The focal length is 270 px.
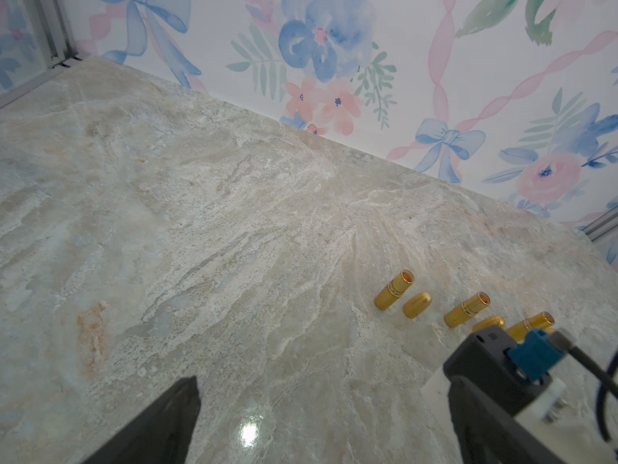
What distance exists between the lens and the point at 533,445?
2.38 inches

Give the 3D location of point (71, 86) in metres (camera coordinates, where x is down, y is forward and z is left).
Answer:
(-0.185, 0.387, 0.323)

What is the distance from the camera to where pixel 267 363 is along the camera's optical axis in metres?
0.243

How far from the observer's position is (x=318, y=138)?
20.02 inches

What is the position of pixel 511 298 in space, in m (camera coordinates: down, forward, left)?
(0.099, 0.403, -0.322)

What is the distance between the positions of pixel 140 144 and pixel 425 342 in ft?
1.394

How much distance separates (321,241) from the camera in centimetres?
35.2

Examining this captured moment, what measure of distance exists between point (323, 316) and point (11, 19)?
557 millimetres

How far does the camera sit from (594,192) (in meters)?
0.592

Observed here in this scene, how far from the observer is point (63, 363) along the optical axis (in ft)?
0.671

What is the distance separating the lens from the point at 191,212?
318mm

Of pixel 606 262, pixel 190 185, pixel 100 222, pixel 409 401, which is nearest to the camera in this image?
pixel 409 401

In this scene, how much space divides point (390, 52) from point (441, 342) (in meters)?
0.425

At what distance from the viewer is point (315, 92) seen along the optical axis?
48.9cm

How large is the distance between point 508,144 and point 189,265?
2.056ft

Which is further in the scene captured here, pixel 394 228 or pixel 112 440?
pixel 394 228

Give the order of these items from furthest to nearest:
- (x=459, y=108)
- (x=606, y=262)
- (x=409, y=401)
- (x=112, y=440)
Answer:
(x=606, y=262), (x=459, y=108), (x=409, y=401), (x=112, y=440)

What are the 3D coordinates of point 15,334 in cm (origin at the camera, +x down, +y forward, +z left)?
(7.0, 20.8, 21.5)

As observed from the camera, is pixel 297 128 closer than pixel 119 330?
No

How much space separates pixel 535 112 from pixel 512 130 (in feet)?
0.144

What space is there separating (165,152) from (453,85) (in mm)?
481

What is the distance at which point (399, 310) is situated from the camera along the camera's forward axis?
1.058ft
